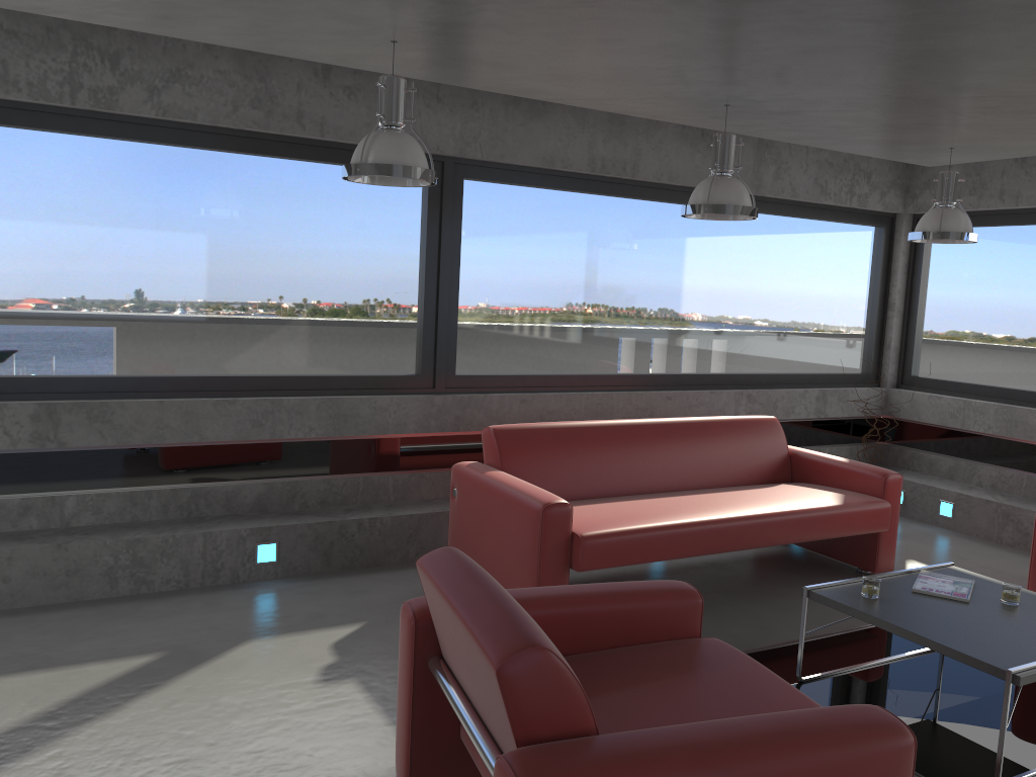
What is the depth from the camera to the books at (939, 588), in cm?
405.3
